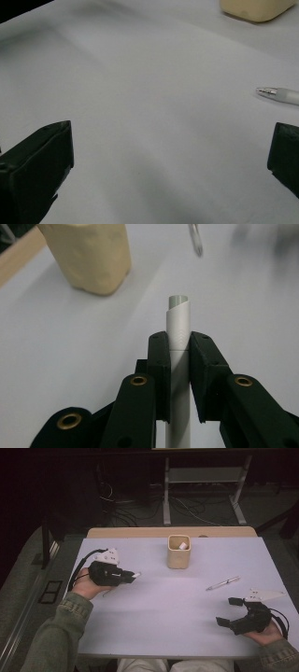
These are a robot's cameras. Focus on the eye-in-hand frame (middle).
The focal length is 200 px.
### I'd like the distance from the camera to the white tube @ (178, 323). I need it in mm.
It's 88 mm away.

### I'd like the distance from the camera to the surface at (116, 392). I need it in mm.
It's 224 mm away.

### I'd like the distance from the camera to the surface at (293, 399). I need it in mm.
It's 204 mm away.

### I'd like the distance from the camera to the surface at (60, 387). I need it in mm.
It's 231 mm away.

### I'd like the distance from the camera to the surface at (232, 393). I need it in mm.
It's 62 mm away.

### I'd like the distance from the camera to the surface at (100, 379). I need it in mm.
It's 233 mm away.

